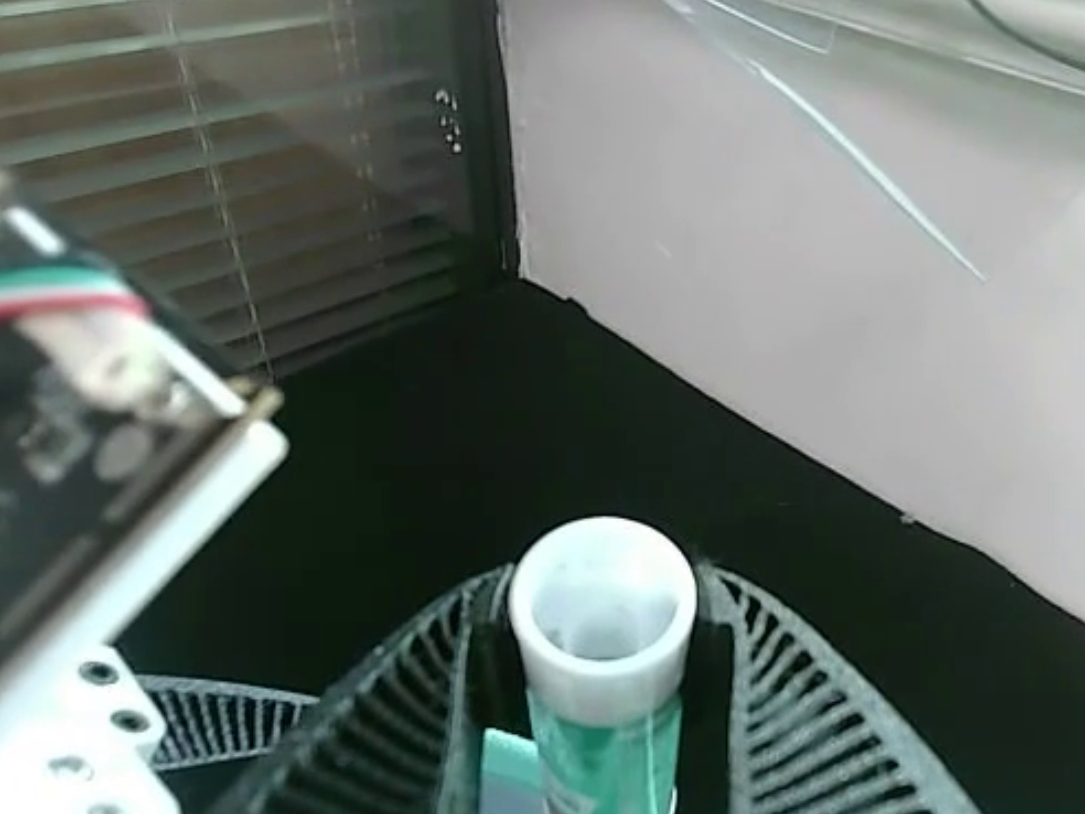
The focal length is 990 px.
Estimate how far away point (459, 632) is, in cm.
11.8
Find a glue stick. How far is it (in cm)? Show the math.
Position in the image: (600, 590)
Edges: (530, 707), (680, 707)
Size in pixels = 680 − 530 = 150 px
True size ≈ 1.9 cm
Depth = focal length × true size / size in pixels = 990 × 1.9 / 150 = 12.5 cm
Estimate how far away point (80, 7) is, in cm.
50.2
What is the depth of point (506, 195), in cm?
73.5
